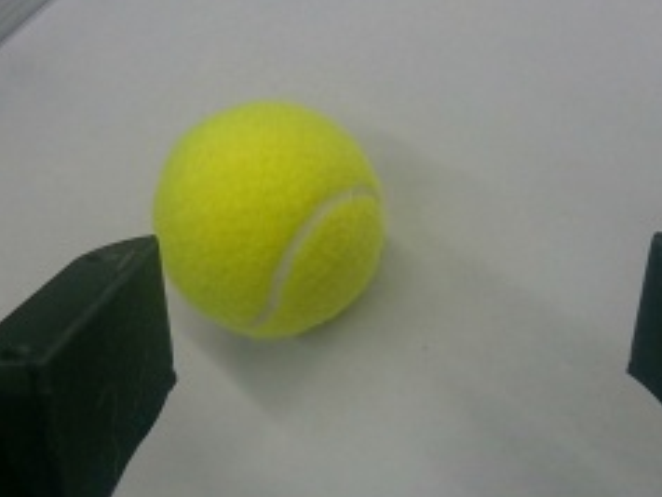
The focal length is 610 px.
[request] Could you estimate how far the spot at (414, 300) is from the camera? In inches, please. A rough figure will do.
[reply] Approximately 7 in.
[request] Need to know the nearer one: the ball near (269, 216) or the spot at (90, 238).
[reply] The ball near (269, 216).
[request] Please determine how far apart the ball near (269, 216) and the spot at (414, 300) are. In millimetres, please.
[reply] Approximately 61 mm.
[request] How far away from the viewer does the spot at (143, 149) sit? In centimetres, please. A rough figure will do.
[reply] Approximately 27 cm.
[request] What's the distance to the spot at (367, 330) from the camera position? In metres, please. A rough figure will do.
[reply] Approximately 0.19 m.
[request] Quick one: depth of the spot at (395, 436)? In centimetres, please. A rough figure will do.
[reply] Approximately 17 cm.
